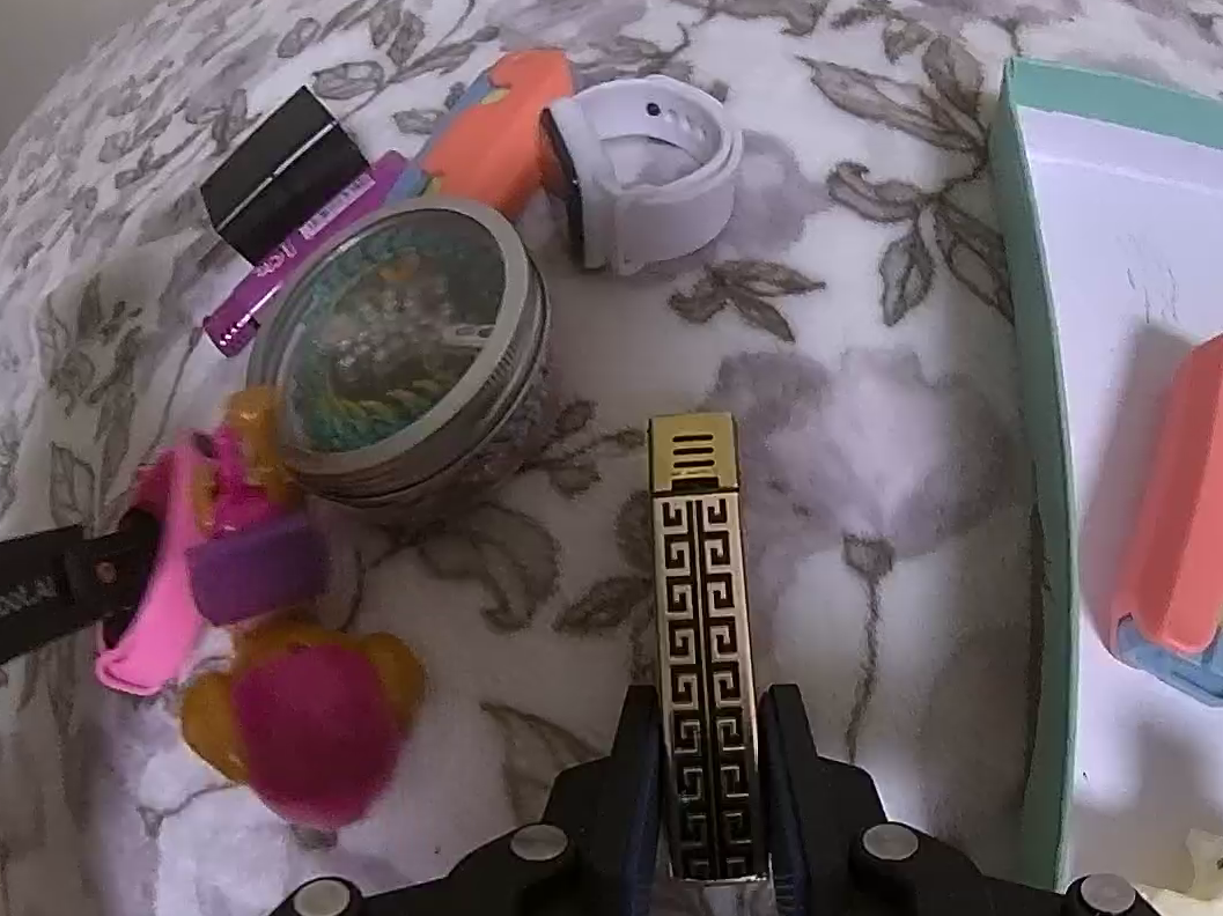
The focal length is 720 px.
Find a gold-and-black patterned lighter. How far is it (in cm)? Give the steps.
Location: (702, 563)
Edges: (656, 651), (752, 646)
Apparent size = sqrt((752 - 656)^2 + (651 - 646)^2) = 96 px
Real size: about 1.5 cm
Distance from the camera = focal length * real size / apparent size = 720 * 1.5 / 96 = 11.2 cm
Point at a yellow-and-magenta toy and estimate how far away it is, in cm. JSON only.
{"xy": [312, 725], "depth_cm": 10.1}
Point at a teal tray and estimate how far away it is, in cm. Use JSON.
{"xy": [1036, 401], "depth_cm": 12.3}
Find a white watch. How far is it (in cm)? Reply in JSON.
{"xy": [648, 170], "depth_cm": 17.5}
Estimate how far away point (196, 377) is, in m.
0.18
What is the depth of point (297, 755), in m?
0.10
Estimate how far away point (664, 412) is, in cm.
14.9
